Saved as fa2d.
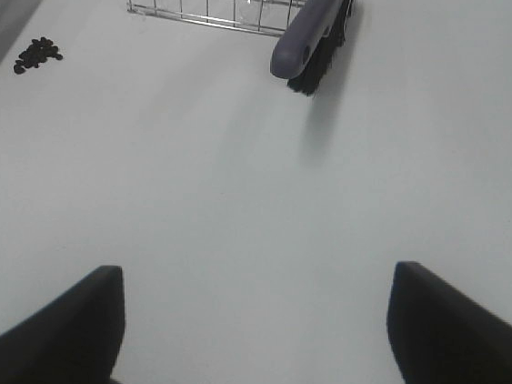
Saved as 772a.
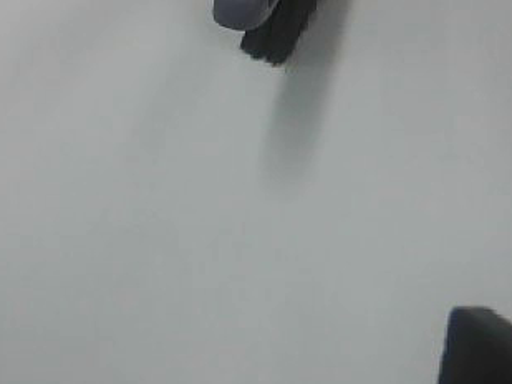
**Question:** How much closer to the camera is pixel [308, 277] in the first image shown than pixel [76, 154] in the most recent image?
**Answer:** 9 centimeters

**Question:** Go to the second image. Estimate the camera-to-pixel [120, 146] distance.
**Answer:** 50 centimeters

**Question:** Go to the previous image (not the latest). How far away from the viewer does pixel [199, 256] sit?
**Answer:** 40 centimeters

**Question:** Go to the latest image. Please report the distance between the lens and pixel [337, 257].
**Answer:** 46 centimeters

